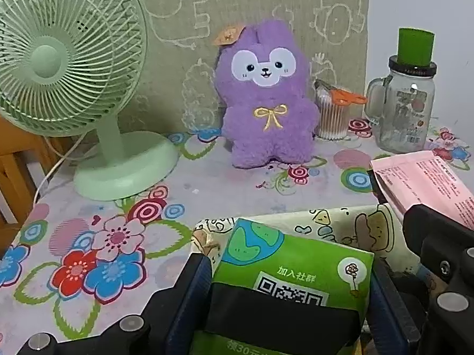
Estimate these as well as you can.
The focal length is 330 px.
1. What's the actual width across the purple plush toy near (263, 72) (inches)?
roughly 4.6 inches
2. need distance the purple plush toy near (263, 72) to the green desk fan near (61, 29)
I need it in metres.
About 0.268 metres apart.
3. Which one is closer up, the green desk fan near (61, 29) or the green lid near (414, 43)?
It's the green desk fan.
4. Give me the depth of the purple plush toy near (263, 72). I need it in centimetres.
Close to 43.3 centimetres.
